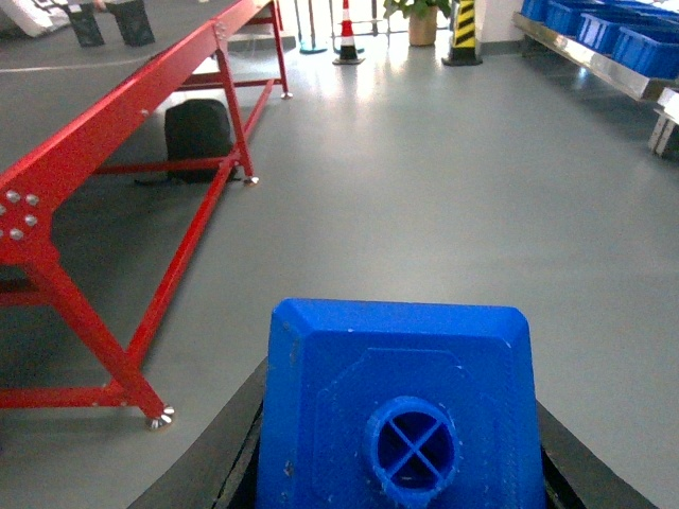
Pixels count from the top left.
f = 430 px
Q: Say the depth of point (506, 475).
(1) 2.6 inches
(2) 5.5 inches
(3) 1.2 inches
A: (1) 2.6 inches
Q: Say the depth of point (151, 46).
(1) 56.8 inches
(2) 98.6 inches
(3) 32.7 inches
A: (1) 56.8 inches
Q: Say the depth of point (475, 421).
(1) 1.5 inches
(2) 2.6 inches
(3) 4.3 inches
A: (2) 2.6 inches
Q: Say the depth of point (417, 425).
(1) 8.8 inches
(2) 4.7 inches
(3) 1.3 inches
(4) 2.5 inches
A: (4) 2.5 inches
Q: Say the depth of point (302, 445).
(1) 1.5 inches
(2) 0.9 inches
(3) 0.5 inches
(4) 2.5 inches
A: (4) 2.5 inches
